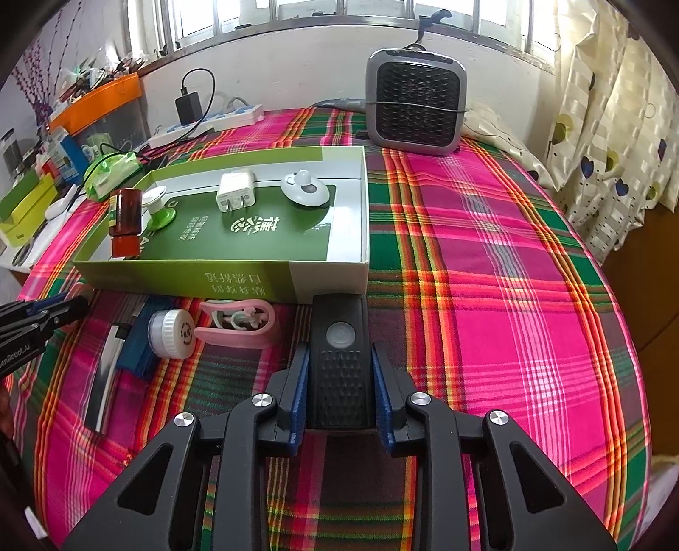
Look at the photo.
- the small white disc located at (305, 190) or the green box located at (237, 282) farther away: small white disc
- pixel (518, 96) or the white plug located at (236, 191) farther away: pixel (518, 96)
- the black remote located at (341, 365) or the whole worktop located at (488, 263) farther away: whole worktop
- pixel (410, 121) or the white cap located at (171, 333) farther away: pixel (410, 121)
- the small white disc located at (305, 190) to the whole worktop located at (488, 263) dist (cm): 15
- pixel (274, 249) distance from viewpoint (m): 0.17
